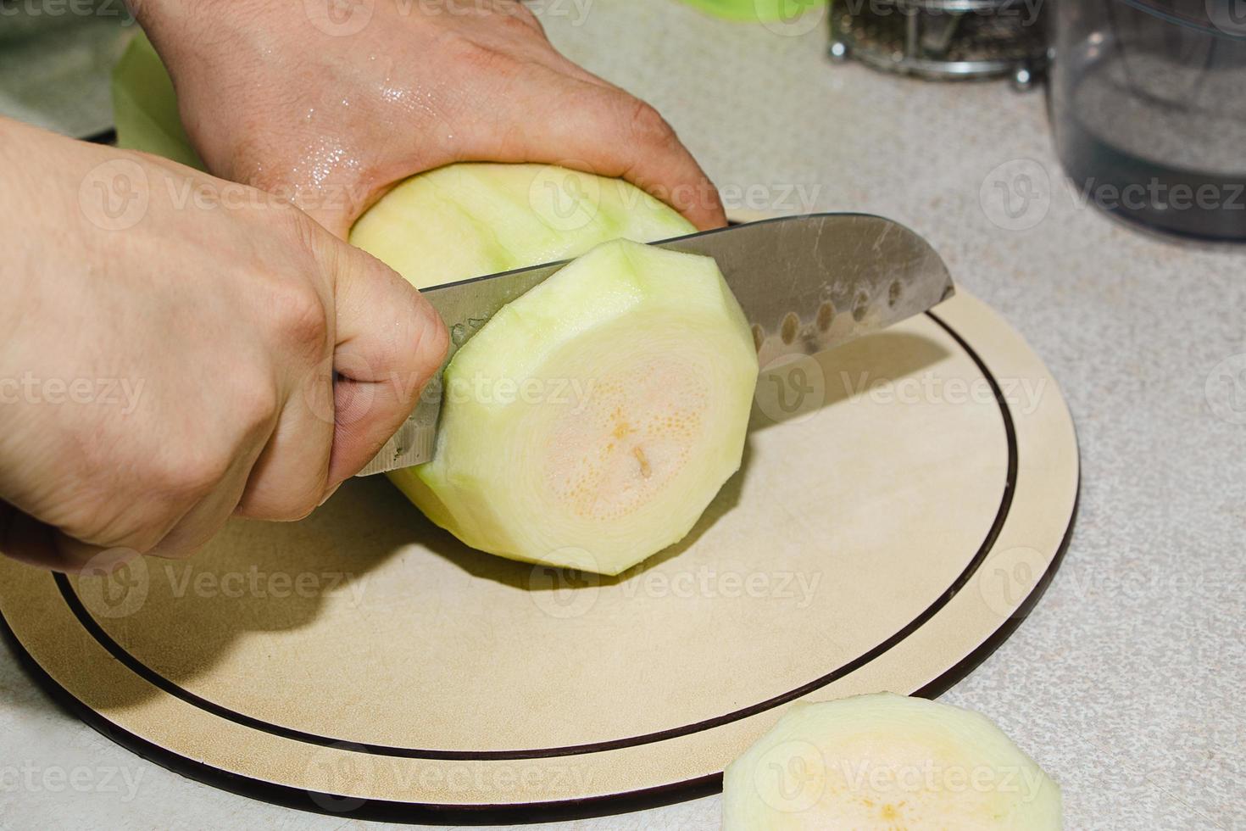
How wide is the peeled zucchini at pixel (557, 360), so I know how far to open the claw?
A: 20.2 cm
B: 10.5 cm
C: 75.4 cm
D: 39.1 cm
B: 10.5 cm
To grasp the knife, what opening width is needed?
A: 4.0 cm
B: 2.4 cm
C: 6.8 cm
D: 1.4 cm
A: 4.0 cm
How far does the knife at pixel (768, 283) sit from the peeled zucchini at pixel (557, 360)?
A: 11.5 cm
B: 5.1 cm
C: 3.4 cm
D: 7.7 cm
D: 7.7 cm
